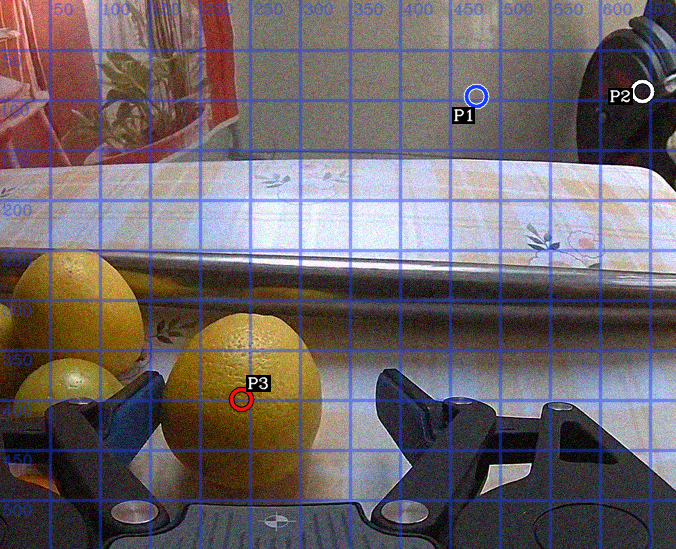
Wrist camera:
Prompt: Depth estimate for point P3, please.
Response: around 11.1 centimetres

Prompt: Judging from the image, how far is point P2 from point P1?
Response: around 52.0 centimetres

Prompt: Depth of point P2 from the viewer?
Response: around 76.3 centimetres

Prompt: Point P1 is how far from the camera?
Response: around 119.7 centimetres

